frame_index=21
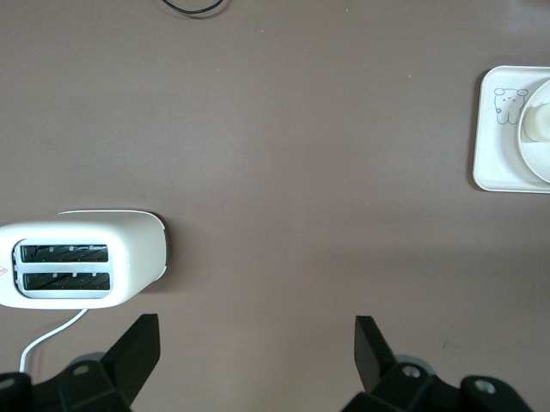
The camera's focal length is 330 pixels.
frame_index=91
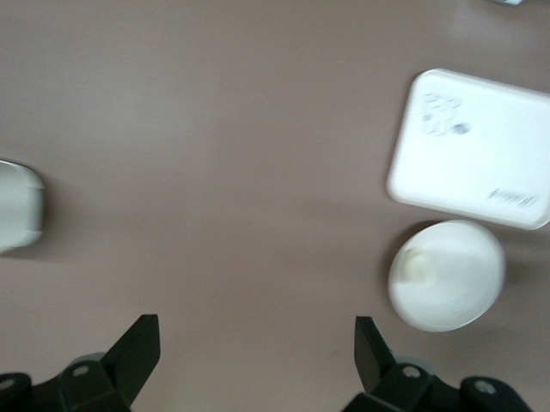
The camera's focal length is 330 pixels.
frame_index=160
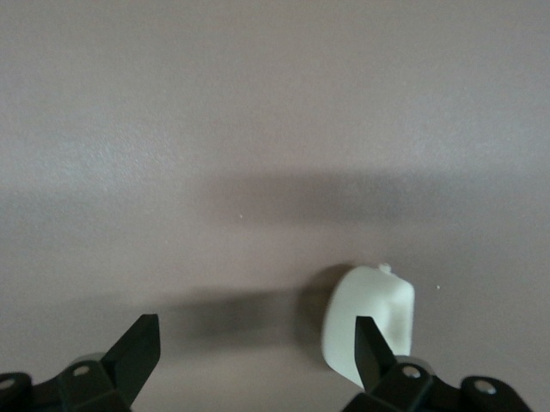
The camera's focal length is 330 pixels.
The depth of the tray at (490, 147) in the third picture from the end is 600 millimeters.
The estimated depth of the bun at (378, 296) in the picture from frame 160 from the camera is 179 millimeters.
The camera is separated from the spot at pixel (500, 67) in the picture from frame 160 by 199 millimeters.
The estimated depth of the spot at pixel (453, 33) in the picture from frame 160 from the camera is 193 millimeters.
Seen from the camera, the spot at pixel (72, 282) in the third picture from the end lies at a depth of 462 millimeters.
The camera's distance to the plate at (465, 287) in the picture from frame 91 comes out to 601 millimeters.
